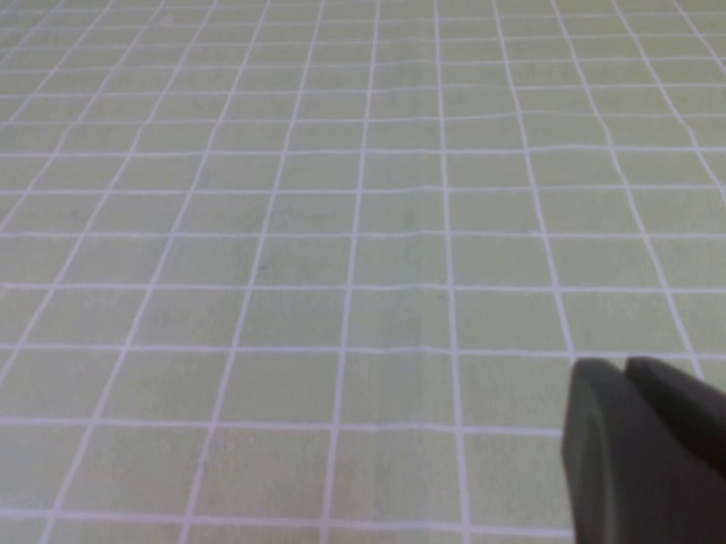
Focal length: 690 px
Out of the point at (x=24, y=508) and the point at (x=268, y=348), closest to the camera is the point at (x=24, y=508).
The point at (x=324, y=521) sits 243 mm from the camera.
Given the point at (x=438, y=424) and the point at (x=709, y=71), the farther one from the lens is the point at (x=709, y=71).
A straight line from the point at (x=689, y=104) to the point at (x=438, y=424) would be 315 mm long.
